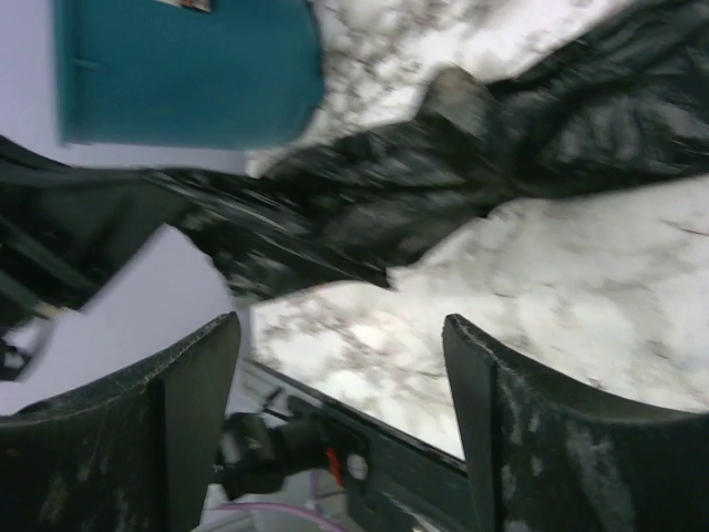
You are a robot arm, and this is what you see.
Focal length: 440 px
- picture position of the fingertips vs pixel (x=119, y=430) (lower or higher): higher
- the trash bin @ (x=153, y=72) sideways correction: 0.188 m left
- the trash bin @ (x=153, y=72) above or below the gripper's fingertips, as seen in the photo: above
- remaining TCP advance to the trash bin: 0.328 m
